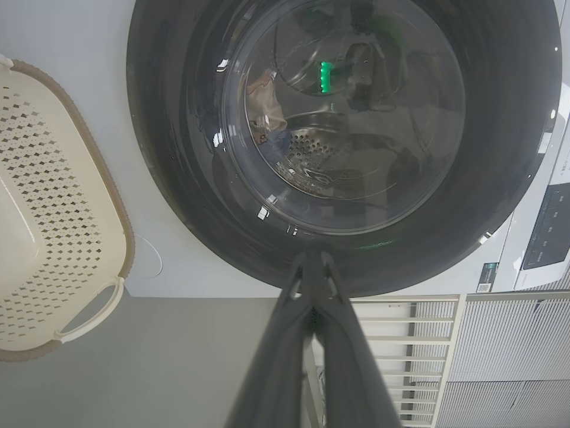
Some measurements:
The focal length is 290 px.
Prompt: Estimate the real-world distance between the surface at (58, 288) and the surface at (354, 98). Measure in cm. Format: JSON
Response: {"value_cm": 48.3}

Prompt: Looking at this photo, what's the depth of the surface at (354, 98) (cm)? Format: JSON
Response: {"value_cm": 37.5}

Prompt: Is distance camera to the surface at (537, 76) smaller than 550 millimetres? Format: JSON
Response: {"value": true}

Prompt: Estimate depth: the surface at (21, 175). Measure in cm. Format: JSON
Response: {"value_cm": 44.6}

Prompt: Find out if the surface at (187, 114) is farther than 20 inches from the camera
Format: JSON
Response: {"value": false}

